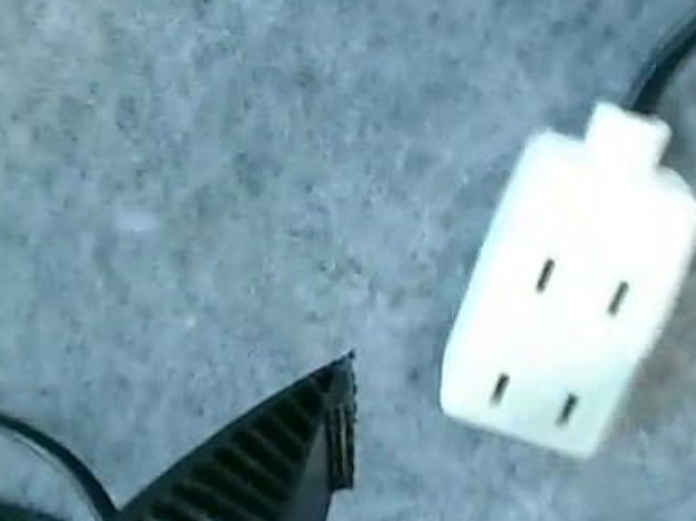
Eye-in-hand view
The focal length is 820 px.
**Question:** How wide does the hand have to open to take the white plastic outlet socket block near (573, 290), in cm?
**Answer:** Approx. 3.1 centimeters

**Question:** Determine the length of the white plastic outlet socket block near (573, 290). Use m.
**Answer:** Approx. 0.055 meters

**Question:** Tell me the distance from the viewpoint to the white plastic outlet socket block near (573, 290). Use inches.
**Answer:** Approx. 5.0 inches

